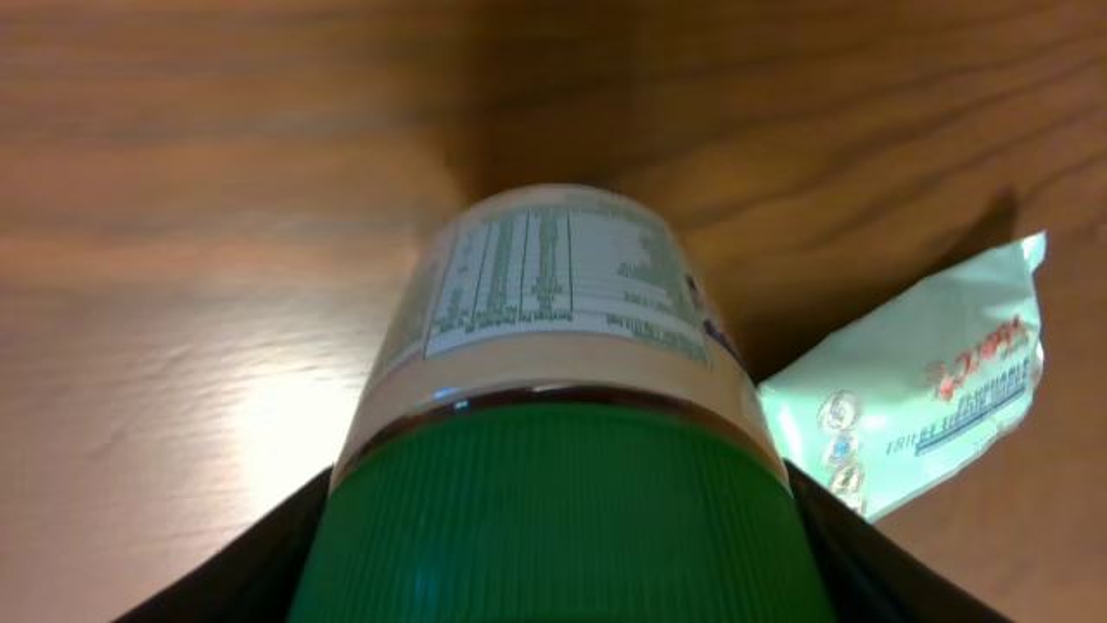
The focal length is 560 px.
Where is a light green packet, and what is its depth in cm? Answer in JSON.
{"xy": [896, 400], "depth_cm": 18.8}
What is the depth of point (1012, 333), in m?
0.192
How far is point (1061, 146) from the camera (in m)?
0.205
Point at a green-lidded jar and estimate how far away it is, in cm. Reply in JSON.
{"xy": [559, 492], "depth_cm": 5.7}
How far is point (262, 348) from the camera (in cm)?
17.1
